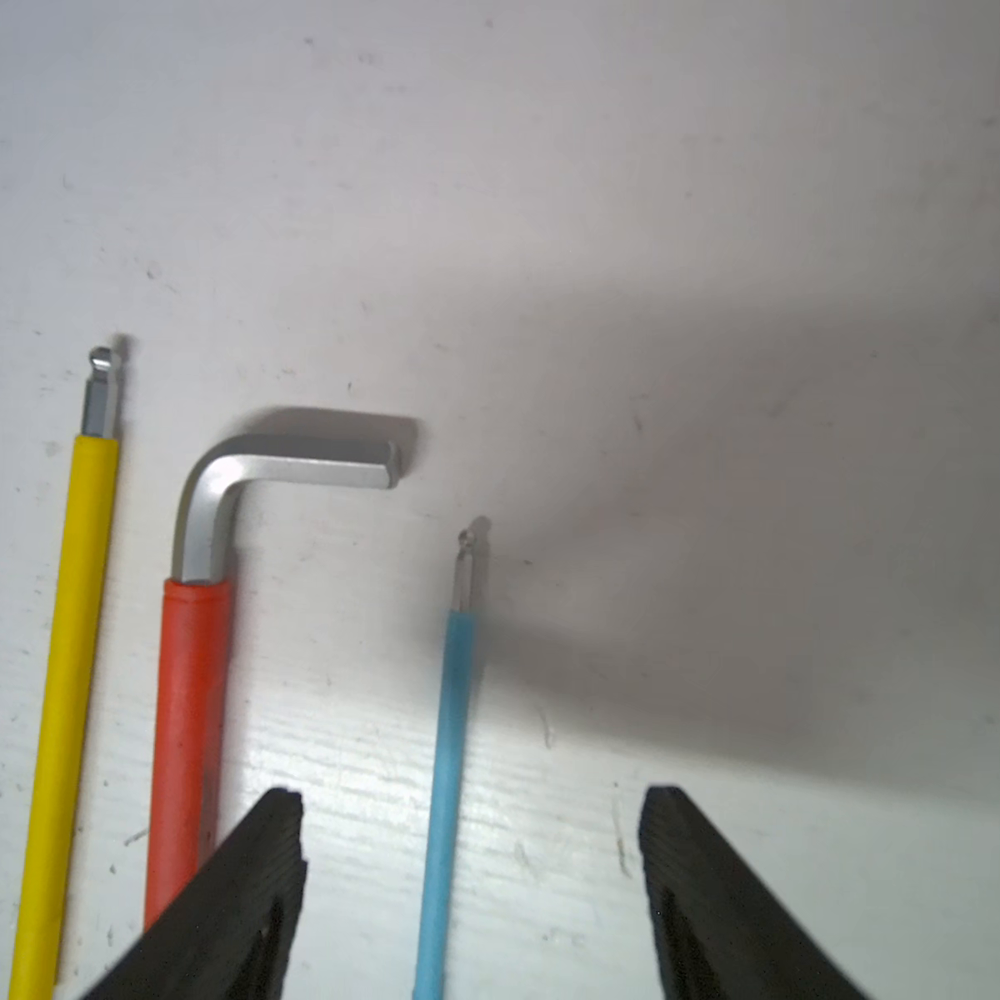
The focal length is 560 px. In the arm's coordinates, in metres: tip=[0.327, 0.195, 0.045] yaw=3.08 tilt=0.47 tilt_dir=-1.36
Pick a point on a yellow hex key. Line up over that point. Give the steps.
Yellow hex key: at (91, 494)
Spot straight below the gripper: (491, 725)
Gap right in the picture ≈ -0.096 m
Gap up in the picture ≈ 0.049 m
Picture right, in the arm's axes = (cos(yaw), sin(yaw)) = (cos(3.08), sin(3.08)) = (-0.998, 0.062)
Picture up, in the arm's axes = (-sin(yaw), cos(yaw)) = (-0.062, -0.998)
Move = gap right * picture right + gap up * picture up = -0.096 * (-0.998, 0.062) + 0.049 * (-0.062, -0.998) = (0.093, -0.055) m
Goal = tip + move = (0.327, 0.195) + (0.093, -0.055) = (0.420, 0.140) m
Length of the move = sqrt(0.093^2 + (-0.055)^2) = 0.108 m
Lined up before the move (within 0.02 m)? 0.108 >= 0.02, so no
